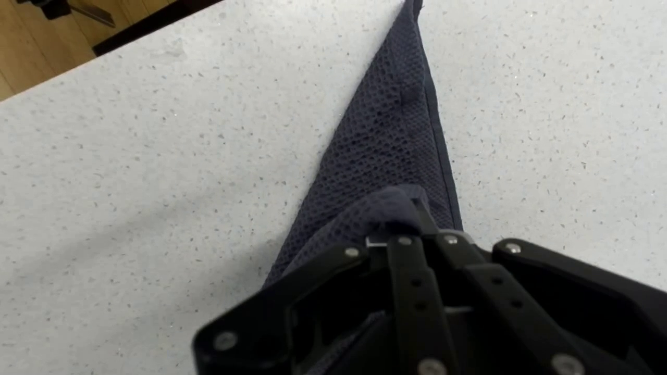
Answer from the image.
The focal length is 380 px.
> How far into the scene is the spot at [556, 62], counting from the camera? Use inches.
10.6in
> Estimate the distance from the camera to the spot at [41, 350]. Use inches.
10.5in
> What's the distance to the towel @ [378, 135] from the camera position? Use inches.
10.1in
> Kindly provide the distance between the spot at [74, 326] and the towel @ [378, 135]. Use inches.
9.8in
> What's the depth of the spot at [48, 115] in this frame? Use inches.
9.3in
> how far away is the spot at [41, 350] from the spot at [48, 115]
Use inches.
6.5in
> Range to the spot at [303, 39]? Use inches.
9.7in
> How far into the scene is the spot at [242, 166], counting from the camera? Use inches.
10.2in
